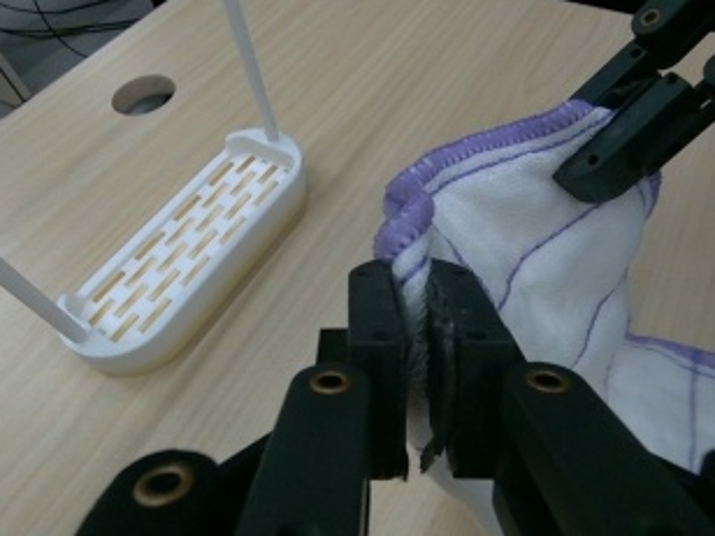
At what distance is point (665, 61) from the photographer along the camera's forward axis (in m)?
0.147

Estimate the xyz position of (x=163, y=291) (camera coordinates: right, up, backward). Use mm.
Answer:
(-103, -12, -269)

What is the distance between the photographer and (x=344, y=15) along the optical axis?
0.425 metres

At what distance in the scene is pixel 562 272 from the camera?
0.527 feet

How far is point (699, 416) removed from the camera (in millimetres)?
203

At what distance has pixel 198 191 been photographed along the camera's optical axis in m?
0.307

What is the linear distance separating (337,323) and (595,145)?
16.3cm

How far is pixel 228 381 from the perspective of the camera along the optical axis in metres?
0.249

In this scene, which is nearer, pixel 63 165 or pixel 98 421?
pixel 98 421

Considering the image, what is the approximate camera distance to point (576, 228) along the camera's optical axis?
157 mm

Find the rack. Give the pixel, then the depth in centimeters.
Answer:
(182,258), 27.9 centimeters

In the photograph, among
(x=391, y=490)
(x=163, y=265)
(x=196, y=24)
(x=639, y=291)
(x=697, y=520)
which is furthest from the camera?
(x=196, y=24)

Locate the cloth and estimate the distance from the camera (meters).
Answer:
(523,235), 0.146 meters

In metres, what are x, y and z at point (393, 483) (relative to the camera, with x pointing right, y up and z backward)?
(0.015, -0.093, -0.216)

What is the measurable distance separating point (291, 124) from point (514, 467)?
31.8cm

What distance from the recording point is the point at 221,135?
13.90 inches

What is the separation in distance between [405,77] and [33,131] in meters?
0.278

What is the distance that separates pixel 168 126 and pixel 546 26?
29.8cm

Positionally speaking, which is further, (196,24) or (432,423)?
(196,24)
